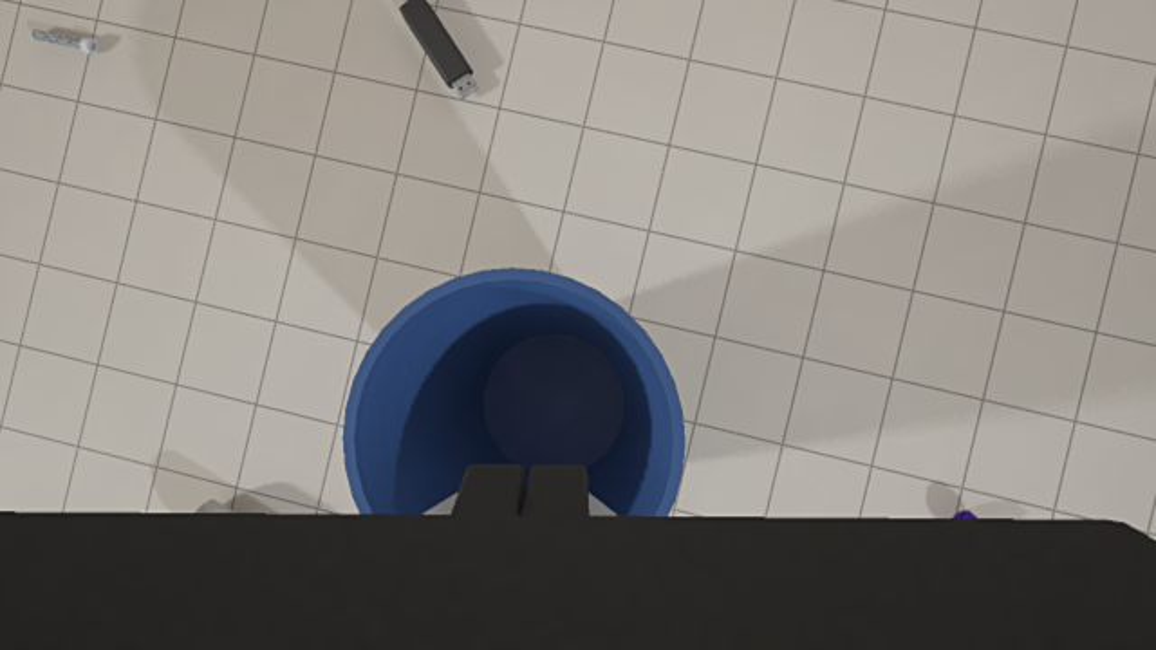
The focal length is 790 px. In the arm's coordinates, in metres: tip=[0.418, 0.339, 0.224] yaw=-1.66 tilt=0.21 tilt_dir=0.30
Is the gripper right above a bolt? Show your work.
Bolt: at (65, 40)
Going straight down, the gripper lands at: (580, 410)
Error right in the image: about -0.208 m
Error up in the image: about 0.145 m
Image right, in the arm's axes = (cos(yaw), sin(yaw)) = (cos(-1.66), sin(-1.66)) = (-0.089, -0.996)
Image up, in the arm's axes = (-sin(yaw), cos(yaw)) = (0.996, -0.089)
Move = error right * image right + error up * image up = -0.208 * (-0.089, -0.996) + 0.145 * (0.996, -0.089) = (0.163, 0.194) m
Target = tip + move = (0.418, 0.339) + (0.163, 0.194) = (0.581, 0.533) m
Distance to move = sqrt(0.163^2 + 0.194^2) = 0.253 m
Lined up (within 0.02 m)? 0.253 >= 0.02, so no
